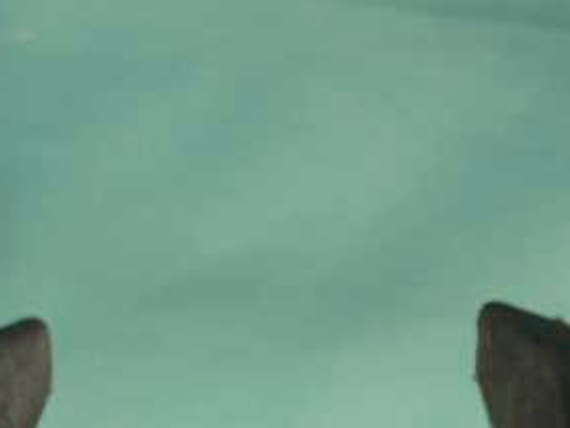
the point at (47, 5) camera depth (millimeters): 374
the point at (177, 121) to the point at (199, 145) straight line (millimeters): 10
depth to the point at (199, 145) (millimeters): 385
